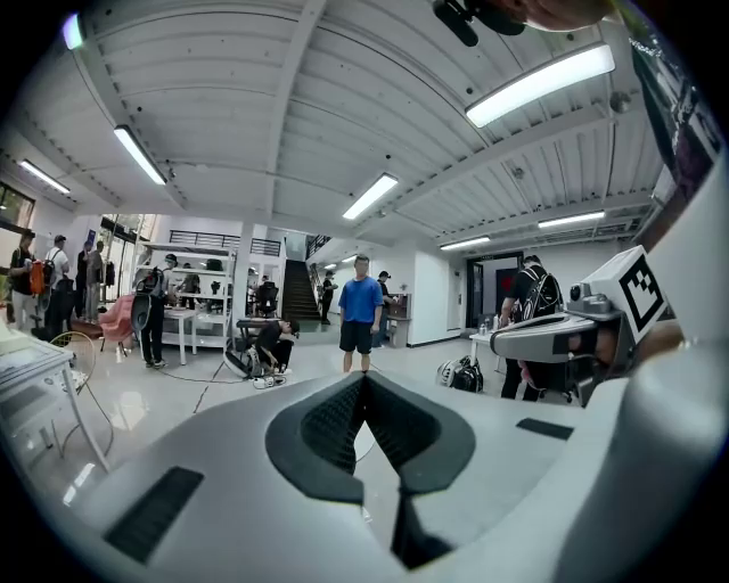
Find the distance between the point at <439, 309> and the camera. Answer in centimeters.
I'd estimate 440.9 centimeters.
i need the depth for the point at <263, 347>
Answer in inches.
It's roughly 77.2 inches from the lens.
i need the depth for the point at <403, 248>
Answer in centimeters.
Roughly 427.1 centimeters from the viewpoint.
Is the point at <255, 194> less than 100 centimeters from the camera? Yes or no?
No.
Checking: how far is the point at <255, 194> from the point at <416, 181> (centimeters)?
Roughly 271.5 centimeters.
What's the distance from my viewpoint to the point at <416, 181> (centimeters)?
It's about 218.7 centimeters away.
